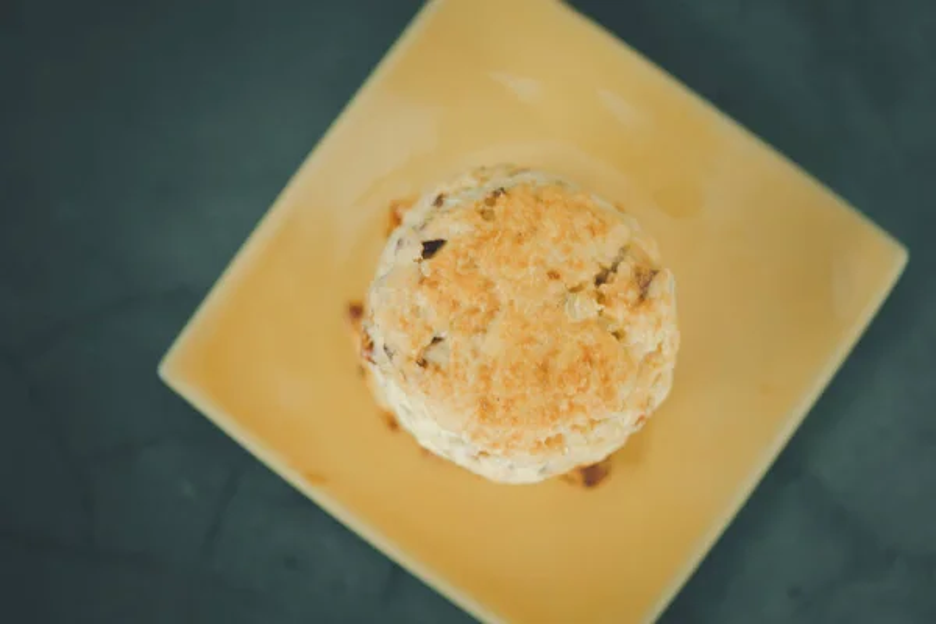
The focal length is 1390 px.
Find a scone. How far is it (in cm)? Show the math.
Location: (518, 325)
Endpoints: (384, 250), (659, 403)
Span in pixels = sqrt((659 - 384)^2 + (403 - 250)^2) = 315 px
True span: about 6.7 cm
Depth = focal length * true span / span in pixels = 1390 * 6.7 / 315 = 29.6 cm
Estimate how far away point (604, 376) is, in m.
0.292
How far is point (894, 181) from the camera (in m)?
0.359
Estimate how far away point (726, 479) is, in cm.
32.5
